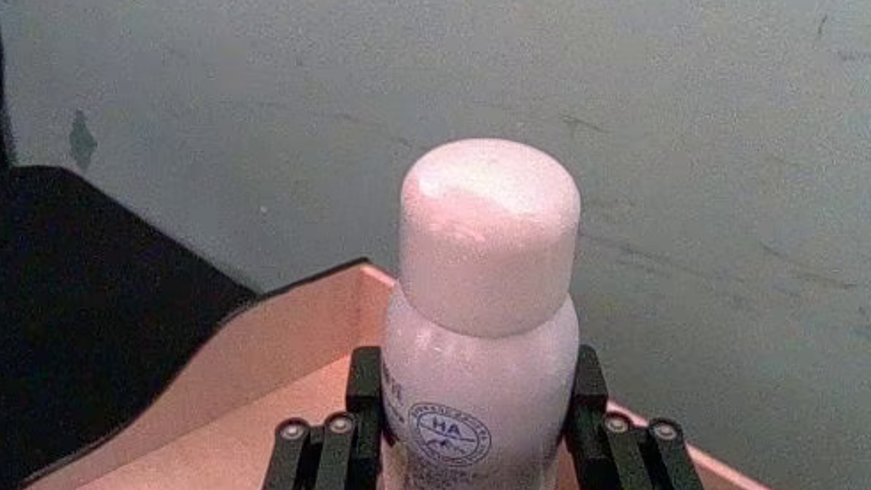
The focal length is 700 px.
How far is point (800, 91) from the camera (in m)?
0.294
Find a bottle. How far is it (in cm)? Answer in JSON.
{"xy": [483, 327], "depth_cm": 12.4}
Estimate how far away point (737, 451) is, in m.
0.347
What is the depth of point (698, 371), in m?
0.352
